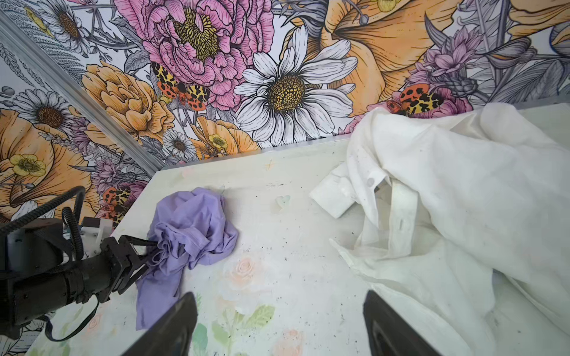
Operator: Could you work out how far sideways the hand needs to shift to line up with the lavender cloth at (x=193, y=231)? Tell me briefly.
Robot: Should be 17.3 centimeters left.
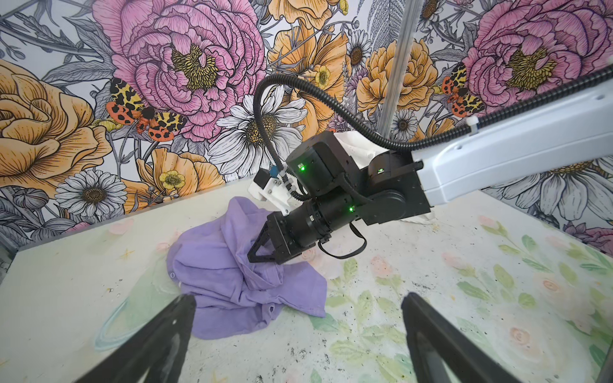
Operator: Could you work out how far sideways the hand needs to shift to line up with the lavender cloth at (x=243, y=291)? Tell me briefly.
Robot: Should be 9.2 centimeters left.
